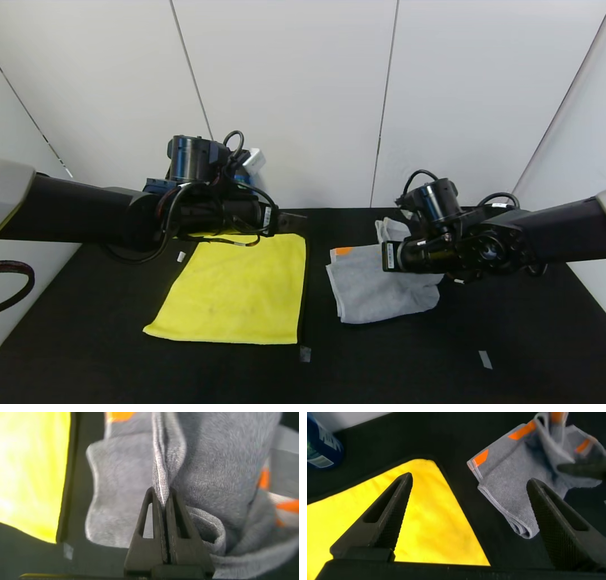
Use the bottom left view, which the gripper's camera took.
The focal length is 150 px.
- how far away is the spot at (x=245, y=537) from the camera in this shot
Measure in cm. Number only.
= 21.5
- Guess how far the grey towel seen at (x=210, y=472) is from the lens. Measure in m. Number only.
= 0.232
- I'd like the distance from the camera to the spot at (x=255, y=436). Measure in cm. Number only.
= 21.2
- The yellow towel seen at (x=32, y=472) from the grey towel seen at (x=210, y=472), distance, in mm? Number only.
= 301
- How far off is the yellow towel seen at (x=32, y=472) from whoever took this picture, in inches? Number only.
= 10.4
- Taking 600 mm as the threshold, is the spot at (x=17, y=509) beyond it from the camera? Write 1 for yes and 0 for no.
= 0
